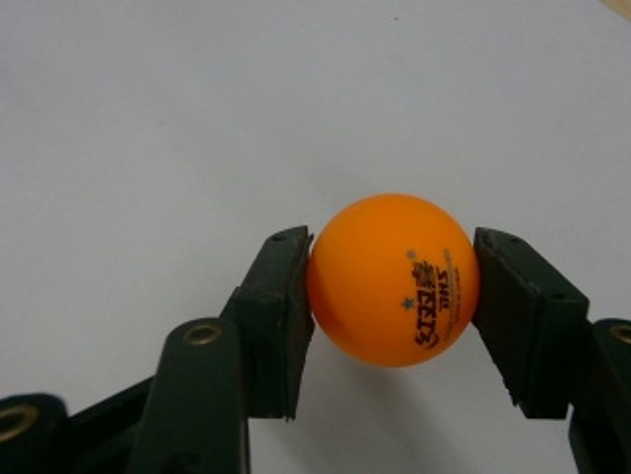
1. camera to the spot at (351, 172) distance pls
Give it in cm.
That's 17.2 cm.
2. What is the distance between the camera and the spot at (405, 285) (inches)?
The depth is 3.0 in.
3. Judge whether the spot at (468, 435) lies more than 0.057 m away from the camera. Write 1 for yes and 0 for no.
1
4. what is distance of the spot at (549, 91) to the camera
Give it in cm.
Close to 19.9 cm.
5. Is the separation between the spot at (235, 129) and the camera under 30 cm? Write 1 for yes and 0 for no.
1
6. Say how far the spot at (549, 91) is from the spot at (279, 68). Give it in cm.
Approximately 13.0 cm.
